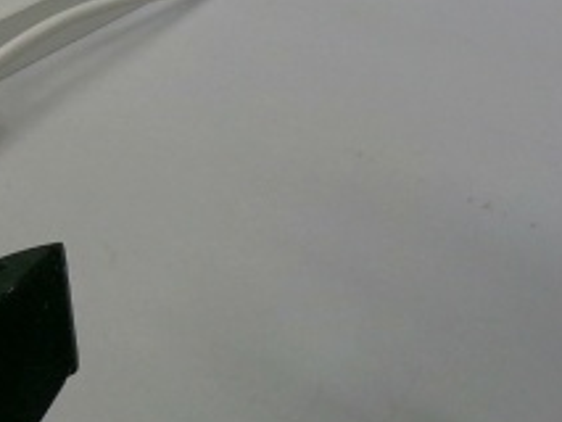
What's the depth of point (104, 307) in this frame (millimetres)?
165

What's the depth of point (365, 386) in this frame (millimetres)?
141

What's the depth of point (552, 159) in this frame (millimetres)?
189

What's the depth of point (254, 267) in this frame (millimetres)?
170

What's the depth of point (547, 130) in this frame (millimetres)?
199

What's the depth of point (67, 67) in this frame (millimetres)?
255

